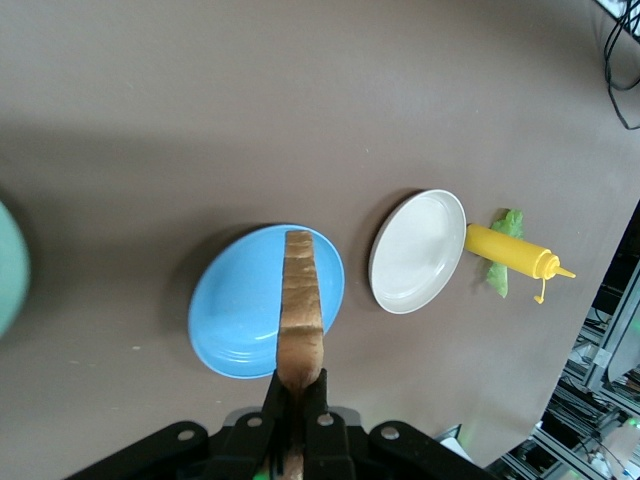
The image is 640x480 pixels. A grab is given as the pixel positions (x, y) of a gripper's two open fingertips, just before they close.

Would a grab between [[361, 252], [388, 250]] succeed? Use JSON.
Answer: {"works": true}

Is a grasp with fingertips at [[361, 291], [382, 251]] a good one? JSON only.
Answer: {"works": false, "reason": "slips"}

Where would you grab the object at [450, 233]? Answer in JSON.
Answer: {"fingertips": [[408, 180], [408, 224]]}

